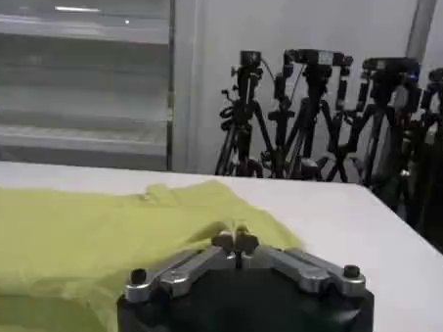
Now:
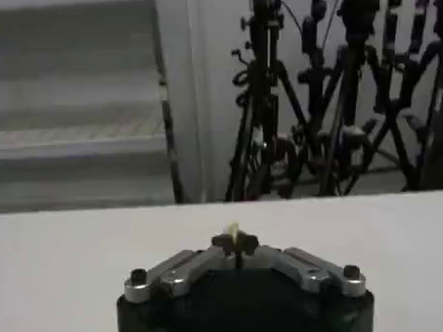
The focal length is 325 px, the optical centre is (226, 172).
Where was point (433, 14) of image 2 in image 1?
[371, 84]
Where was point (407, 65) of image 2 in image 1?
[354, 119]
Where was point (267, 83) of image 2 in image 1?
[245, 116]
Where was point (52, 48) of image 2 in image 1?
[79, 68]
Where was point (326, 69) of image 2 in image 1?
[290, 112]
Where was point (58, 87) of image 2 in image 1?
[77, 100]
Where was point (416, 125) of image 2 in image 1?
[358, 165]
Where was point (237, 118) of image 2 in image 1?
[220, 141]
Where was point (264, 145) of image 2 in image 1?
[238, 164]
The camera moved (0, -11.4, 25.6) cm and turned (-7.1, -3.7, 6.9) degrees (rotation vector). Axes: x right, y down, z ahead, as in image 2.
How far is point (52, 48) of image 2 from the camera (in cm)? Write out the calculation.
Match in image 1: (79, 68)
Lens distortion: small
Corrected for the turn = (79, 68) rotated by (7.1, 3.7, -6.9) degrees = (84, 43)
Parallax in x = 84 − 52 = 32 px
Pixels from centre = 84 − 226 = -142 px
Depth = (focal length × move right − pixels from centre × move ahead) / parallax = (325 × 0 − (-142) × 25.6) / 32 = (0 − (-3635.2)) / 32 = 3635.2 / 32 = 113.6 cm
